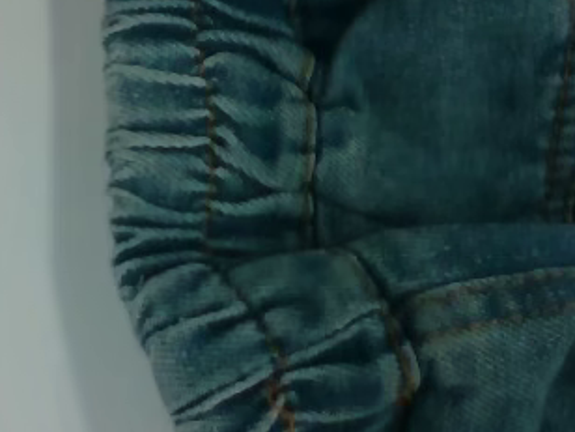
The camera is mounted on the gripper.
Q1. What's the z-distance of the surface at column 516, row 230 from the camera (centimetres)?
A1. Approximately 23.1 cm.

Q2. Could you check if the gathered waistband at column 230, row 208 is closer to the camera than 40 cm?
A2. Yes.

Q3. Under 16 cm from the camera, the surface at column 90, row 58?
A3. No.

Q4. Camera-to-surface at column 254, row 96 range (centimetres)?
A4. Approximately 21.2 cm.

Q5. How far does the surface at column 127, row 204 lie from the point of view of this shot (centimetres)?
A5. Approximately 20.2 cm.

